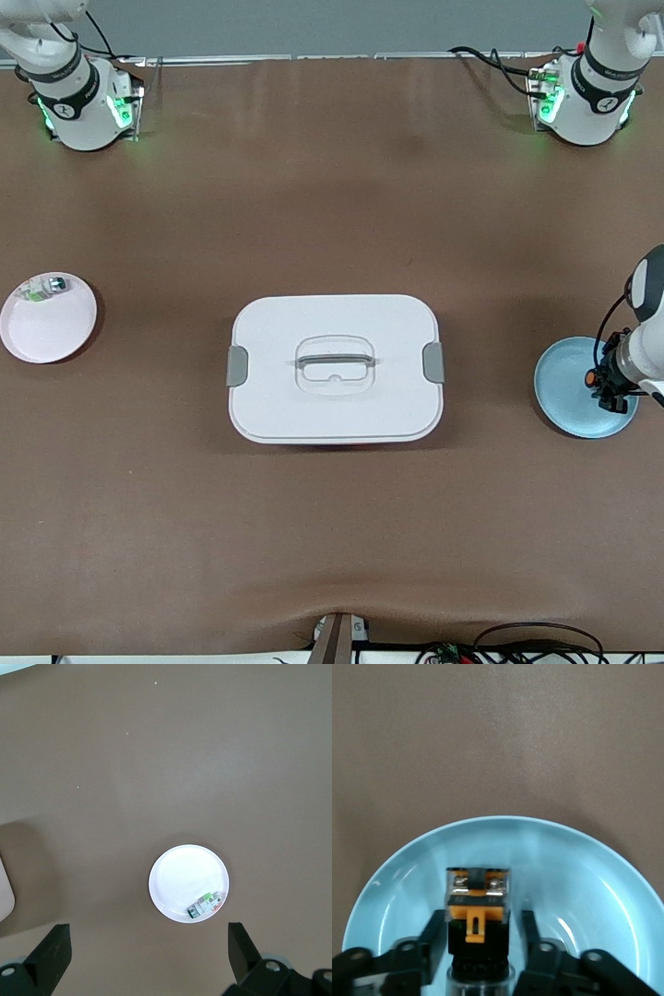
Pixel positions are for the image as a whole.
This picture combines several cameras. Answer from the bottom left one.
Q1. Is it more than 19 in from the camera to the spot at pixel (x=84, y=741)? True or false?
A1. true

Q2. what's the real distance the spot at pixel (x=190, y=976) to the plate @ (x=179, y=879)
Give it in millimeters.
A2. Somewhere around 246 mm.

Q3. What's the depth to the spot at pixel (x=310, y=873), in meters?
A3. Its depth is about 0.629 m.

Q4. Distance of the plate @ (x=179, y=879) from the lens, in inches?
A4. Approximately 24.8 in.

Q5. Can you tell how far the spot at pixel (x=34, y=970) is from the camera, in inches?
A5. The camera is 4.4 in from the spot at pixel (x=34, y=970).

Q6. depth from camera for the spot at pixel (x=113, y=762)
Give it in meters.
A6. 0.615 m, roughly.

